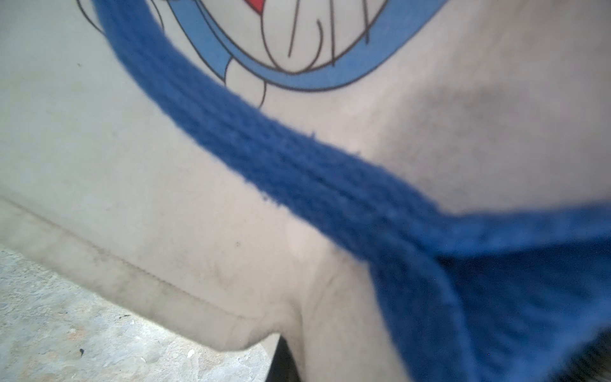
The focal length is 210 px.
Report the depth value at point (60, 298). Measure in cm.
The depth is 19.5 cm.
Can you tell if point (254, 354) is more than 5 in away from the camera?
Yes
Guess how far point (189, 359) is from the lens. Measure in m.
Estimated at 0.248 m.
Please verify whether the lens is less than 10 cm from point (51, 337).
No
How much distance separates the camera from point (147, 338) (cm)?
Maybe 22.8 cm.
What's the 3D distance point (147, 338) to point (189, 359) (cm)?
I get 5.3 cm.
